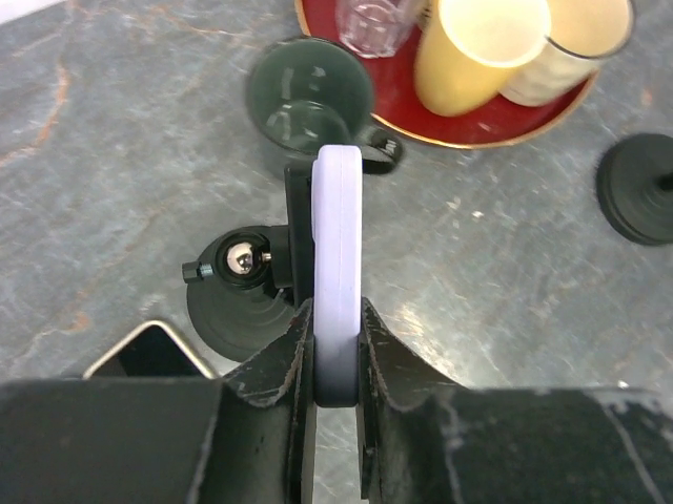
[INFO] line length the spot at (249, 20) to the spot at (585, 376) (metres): 0.45
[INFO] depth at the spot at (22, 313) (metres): 0.32
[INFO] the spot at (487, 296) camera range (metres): 0.37
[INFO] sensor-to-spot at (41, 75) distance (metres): 0.35
